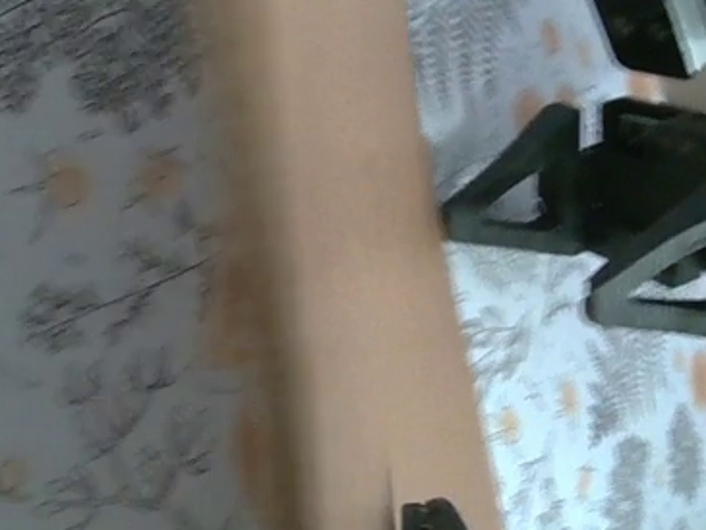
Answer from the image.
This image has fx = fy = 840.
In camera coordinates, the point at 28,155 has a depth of 20 cm.
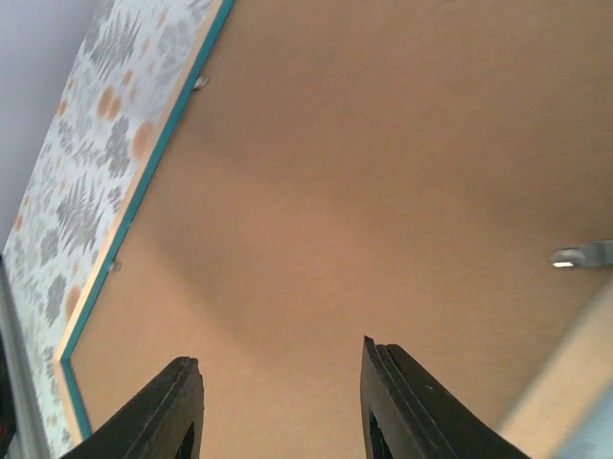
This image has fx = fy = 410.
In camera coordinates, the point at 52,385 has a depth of 42 cm.
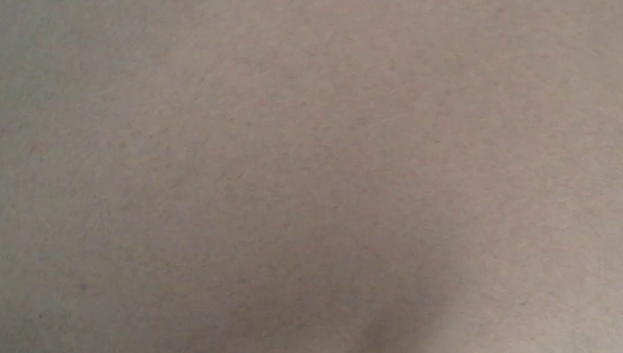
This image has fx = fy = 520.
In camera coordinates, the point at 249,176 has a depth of 15 cm.
